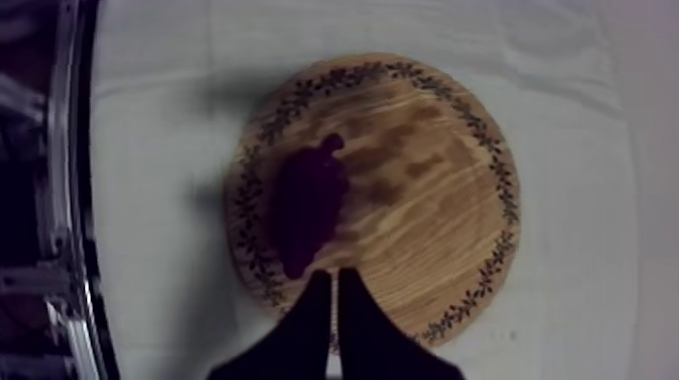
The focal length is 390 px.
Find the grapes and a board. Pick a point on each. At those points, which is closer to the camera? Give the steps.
Grapes: at (306, 210), depth ≈ 31.8 cm
Board: at (429, 207), depth ≈ 38.8 cm
Compare the depths: 31.8 < 38.8
Answer: grapes
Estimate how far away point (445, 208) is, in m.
0.391
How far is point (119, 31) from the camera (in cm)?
33.1
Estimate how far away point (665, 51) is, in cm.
39.1
